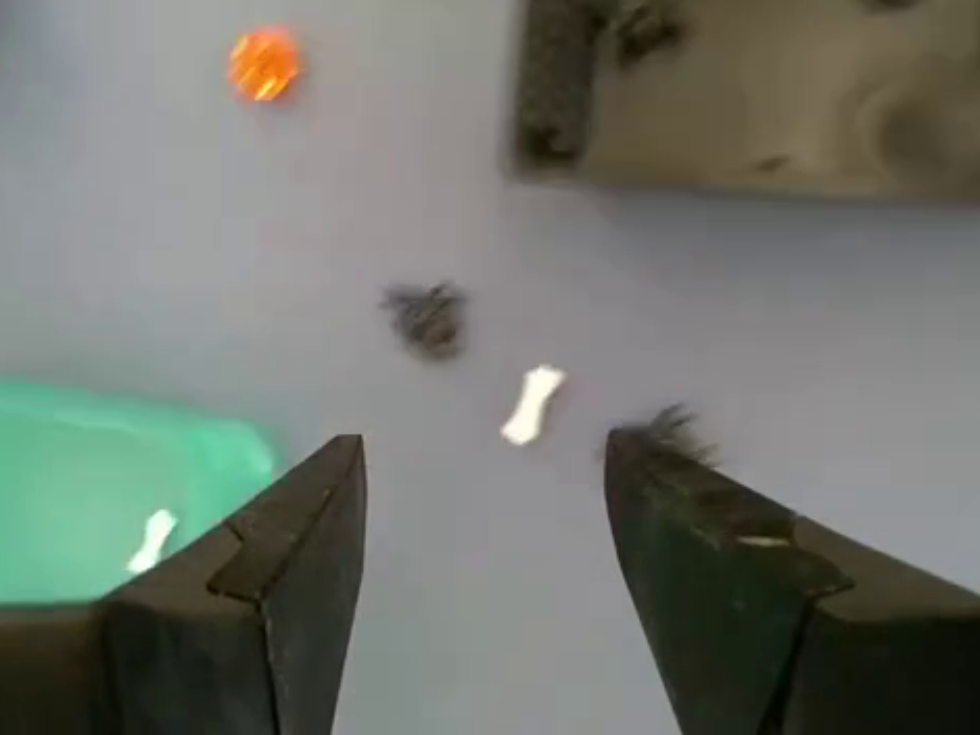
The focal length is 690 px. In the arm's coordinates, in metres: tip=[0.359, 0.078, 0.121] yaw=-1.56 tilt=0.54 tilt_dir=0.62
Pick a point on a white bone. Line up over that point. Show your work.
White bone: at (521, 431)
Spot straight below the gripper: (568, 442)
Gap right in the picture ≈ -0.015 m
Gap up in the picture ≈ 0.003 m
Picture right, in the arm's axes = (cos(yaw), sin(yaw)) = (cos(-1.56), sin(-1.56)) = (0.011, -1.000)
Picture up, in the arm's axes = (-sin(yaw), cos(yaw)) = (1.000, 0.011)
Move = gap right × picture right + gap up × picture up = -0.015 × (0.011, -1.000) + 0.003 × (1.000, 0.011) = (0.003, 0.015) m
Target = tip + move = (0.359, 0.078) + (0.003, 0.015) = (0.362, 0.093) m
Distance to move = √(0.003² + 0.015²) = 0.015 m
Lined up already (within 0.02 m)? 0.015 < 0.02, so yes
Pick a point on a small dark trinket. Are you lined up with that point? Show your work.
Small dark trinket: at (425, 305)
Spot straight below the gripper: (568, 442)
Gap right in the picture ≈ -0.049 m
Gap up in the picture ≈ 0.047 m
Picture right, in the arm's axes = (cos(yaw), sin(yaw)) = (cos(-1.56), sin(-1.56)) = (0.011, -1.000)
Picture up, in the arm's axes = (-sin(yaw), cos(yaw)) = (1.000, 0.011)
Move = gap right × picture right + gap up × picture up = -0.049 × (0.011, -1.000) + 0.047 × (1.000, 0.011) = (0.046, 0.050) m
Target = tip + move = (0.359, 0.078) + (0.046, 0.050) = (0.405, 0.128) m
Distance to move = √(0.046² + 0.050²) = 0.068 m
Lined up (within 0.02 m)? 0.068 ≥ 0.02, so no
